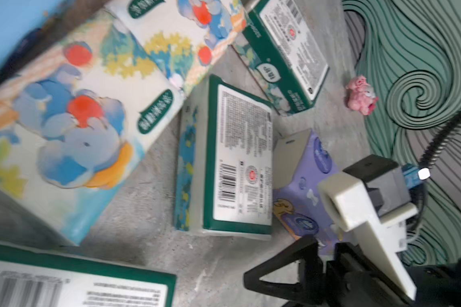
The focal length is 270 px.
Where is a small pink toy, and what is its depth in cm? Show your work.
Position in the image: (362, 98)
Endpoints: (349, 82), (371, 112)
Size in pixels = √((371 − 349)² + (112 − 82)²) = 37 px
True size ≈ 7.3 cm
Distance from the camera = focal length × true size ÷ size in pixels = 270 × 7.3 ÷ 37 = 53.3 cm
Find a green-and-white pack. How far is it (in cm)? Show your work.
Position in the image: (276, 46)
Endpoints: (251, 0), (310, 107)
Size in pixels = √((310 − 251)² + (107 − 0)²) = 122 px
True size ≈ 14.5 cm
Distance from the camera = focal length × true size ÷ size in pixels = 270 × 14.5 ÷ 122 = 32.1 cm
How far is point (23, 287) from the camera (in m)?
0.154
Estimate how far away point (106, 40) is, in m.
0.195
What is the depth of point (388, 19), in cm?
58.4
